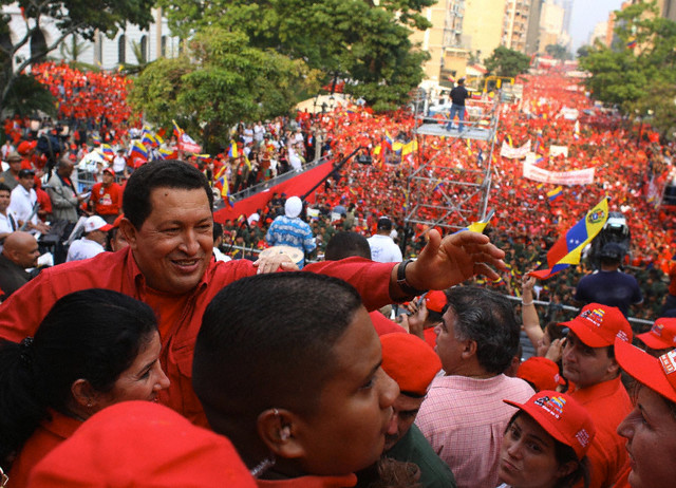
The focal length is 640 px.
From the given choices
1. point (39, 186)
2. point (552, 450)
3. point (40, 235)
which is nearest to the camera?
point (552, 450)

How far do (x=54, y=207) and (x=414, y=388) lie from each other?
7235mm

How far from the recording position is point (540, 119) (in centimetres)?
4072

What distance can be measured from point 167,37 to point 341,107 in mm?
24043

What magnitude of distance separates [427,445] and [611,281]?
3.92 metres

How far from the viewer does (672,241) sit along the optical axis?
16047 mm

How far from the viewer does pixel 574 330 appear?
9.66 feet

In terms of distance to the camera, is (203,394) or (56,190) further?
(56,190)

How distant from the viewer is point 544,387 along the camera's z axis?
3.44m

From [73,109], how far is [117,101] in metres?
2.65

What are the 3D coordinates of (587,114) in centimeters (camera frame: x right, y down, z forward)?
(2448, -1268, 6288)

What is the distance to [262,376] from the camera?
3.52ft

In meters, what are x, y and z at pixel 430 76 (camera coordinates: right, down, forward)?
(9.76, -17.68, 67.75)

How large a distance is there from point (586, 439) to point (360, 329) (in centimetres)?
148

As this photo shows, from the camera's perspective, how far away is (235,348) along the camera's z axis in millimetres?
1098

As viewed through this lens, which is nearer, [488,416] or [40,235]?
[488,416]

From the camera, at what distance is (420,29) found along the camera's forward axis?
33562 mm

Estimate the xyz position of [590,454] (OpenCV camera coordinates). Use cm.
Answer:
(94, 78, 239)

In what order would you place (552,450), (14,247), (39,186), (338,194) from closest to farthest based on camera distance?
(552,450)
(14,247)
(39,186)
(338,194)

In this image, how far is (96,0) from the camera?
1539 centimetres

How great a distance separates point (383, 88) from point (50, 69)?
1656cm

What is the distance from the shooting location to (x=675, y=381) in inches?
67.2

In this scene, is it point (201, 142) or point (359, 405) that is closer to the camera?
point (359, 405)
